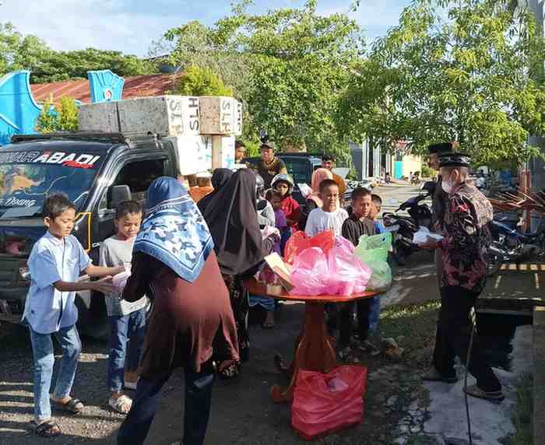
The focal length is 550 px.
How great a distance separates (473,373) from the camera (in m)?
3.99

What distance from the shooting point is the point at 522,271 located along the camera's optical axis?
24.7 ft

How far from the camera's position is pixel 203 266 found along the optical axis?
3051 millimetres

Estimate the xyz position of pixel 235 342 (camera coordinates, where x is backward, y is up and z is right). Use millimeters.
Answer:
(-3232, -703, -216)

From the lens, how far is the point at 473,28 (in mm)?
6980

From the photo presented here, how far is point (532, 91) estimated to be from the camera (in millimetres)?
6965

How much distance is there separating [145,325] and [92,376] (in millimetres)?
805

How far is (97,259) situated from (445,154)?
9.80 feet

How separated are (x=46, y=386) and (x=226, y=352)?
1.39 metres

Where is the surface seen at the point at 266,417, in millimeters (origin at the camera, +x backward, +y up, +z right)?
(-3988, -1406, -42)

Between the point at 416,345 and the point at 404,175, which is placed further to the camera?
the point at 404,175

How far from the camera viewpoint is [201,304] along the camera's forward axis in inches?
117

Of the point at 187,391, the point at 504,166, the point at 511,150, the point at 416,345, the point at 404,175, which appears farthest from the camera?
the point at 404,175

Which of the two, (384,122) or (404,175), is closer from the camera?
(384,122)

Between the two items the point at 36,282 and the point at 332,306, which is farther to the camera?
the point at 332,306

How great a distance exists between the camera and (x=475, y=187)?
4227 millimetres

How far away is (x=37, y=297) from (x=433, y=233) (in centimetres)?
293

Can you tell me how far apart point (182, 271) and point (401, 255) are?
22.8 ft

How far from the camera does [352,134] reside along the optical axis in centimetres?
848

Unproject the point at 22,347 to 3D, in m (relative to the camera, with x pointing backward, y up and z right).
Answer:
(-5.45, -1.23, -2.46)

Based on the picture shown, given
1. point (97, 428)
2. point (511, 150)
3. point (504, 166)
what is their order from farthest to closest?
point (504, 166) > point (511, 150) > point (97, 428)

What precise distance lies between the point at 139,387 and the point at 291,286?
1.24m

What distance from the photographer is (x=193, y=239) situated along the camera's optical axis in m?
3.01
